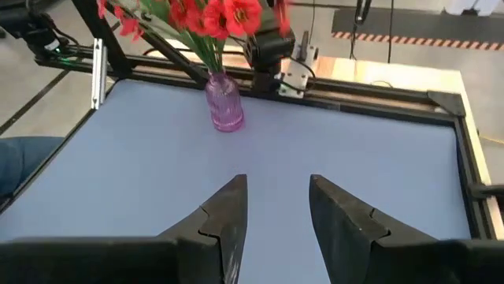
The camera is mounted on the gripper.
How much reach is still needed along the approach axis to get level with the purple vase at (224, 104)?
13.6in from the fingertips.
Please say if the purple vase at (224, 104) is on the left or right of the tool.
Pretty sure it's left.
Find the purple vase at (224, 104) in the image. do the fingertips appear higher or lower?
In the image, the fingertips appear lower than the purple vase at (224, 104).
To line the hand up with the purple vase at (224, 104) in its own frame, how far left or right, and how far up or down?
You'd move 2.6in left and 1.5in down.
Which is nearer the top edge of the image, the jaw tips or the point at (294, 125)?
The point at (294, 125) is nearer the top of the image than the jaw tips.
